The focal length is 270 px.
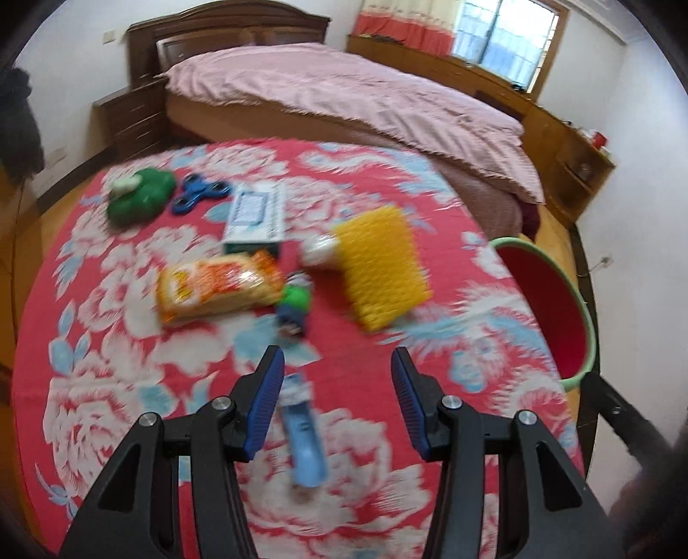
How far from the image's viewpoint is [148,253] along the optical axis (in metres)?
0.20

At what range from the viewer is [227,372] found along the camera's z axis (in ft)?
0.52

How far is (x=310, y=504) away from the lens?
11.7cm

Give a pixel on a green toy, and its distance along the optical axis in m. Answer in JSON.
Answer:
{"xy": [140, 194], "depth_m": 0.208}

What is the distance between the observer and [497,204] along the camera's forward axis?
0.64 metres

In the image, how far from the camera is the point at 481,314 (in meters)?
0.22

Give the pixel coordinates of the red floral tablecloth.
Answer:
(108, 387)

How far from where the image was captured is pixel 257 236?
20.6 centimetres

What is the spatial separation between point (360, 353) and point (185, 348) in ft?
0.41

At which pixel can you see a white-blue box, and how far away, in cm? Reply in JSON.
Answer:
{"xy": [258, 215], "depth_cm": 22.0}

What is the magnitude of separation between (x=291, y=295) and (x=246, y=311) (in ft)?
0.13

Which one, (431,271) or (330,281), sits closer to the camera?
(330,281)

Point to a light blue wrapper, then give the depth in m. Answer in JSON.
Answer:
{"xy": [303, 439], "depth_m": 0.135}

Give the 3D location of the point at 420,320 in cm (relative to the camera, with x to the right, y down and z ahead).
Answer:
(6.5, 2.9, 20.8)

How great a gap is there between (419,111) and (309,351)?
925mm

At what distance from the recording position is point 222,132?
39.28 inches

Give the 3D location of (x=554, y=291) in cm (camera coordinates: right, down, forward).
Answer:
(36.8, 1.3, 34.6)

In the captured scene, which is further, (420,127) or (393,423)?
(420,127)

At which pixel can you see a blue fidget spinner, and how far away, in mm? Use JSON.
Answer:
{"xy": [198, 194], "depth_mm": 247}

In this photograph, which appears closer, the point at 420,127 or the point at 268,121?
the point at 420,127

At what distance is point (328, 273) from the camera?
0.22 metres

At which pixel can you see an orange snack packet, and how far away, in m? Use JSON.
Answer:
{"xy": [215, 290], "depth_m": 0.169}

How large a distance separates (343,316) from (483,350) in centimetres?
12.5
